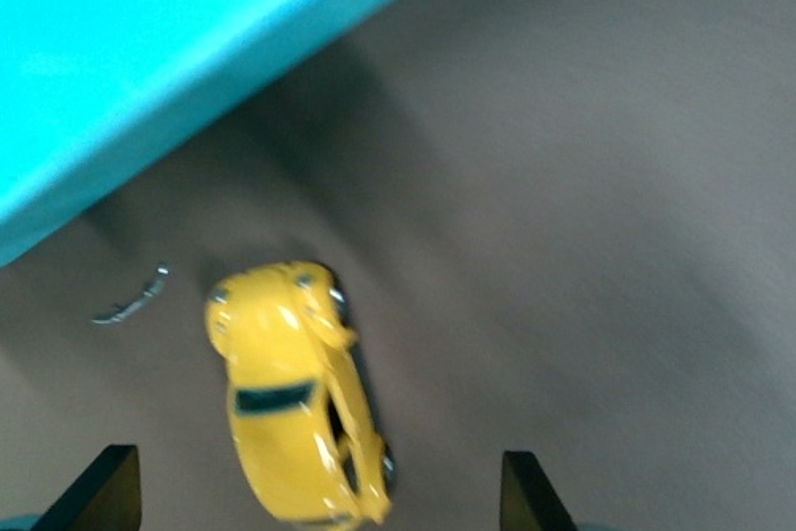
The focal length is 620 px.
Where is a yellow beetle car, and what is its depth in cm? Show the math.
Pixel: (317, 463)
Edge pixels: (230, 422), (362, 384)
Size in the image = √((362 - 230)² + (422 - 384)²) = 137 px
Physical size ≈ 4.9 cm
Distance = focal length · physical size / size in the image = 620 · 4.9 / 137 = 22.2 cm
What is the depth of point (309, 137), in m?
0.209
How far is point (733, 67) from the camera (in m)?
0.178
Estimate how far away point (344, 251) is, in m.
0.220
